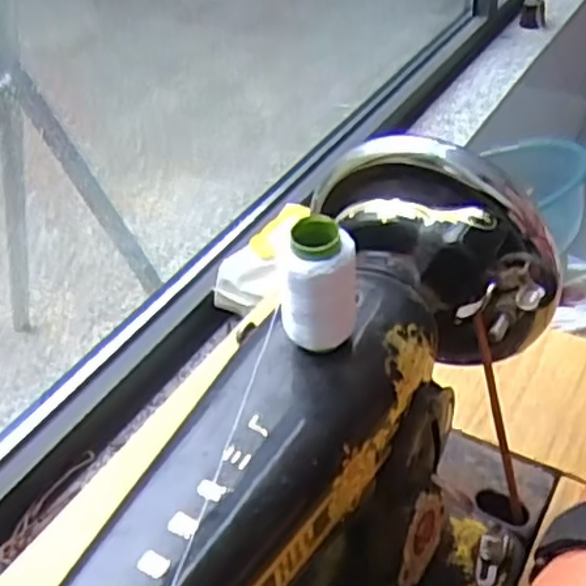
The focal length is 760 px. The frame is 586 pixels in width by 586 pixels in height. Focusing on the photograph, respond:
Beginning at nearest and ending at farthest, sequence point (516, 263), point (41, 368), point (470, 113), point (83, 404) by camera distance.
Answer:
point (516, 263), point (83, 404), point (470, 113), point (41, 368)

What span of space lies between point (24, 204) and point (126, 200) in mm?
345

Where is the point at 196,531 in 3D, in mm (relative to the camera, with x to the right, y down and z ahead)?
(-31, 78, 250)

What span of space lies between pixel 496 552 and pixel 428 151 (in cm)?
22.6

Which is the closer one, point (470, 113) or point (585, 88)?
point (470, 113)

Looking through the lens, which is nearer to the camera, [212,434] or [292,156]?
[212,434]

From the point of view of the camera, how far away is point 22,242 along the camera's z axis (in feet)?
7.254

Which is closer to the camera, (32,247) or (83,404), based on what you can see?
(83,404)

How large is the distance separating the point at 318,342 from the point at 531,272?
0.105 metres

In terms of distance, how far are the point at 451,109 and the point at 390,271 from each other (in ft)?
3.492

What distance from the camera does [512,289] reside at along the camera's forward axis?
0.330 m

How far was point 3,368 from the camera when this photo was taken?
1.892 meters

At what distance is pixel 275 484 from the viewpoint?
0.261 metres

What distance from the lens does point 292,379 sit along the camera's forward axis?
0.958 ft

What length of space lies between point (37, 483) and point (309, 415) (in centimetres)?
58.1

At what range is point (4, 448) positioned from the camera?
786mm

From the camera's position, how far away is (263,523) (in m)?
0.258

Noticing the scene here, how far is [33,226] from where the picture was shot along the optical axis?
2216mm

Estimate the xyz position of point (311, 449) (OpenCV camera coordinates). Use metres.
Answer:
(0.007, 0.056, 0.272)

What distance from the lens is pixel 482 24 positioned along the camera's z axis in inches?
58.08

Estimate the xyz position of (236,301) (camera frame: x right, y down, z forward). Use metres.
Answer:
(-0.069, 0.010, 0.927)

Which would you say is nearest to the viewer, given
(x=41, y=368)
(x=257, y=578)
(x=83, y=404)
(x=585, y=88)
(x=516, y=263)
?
(x=257, y=578)

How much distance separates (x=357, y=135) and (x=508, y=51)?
0.460m
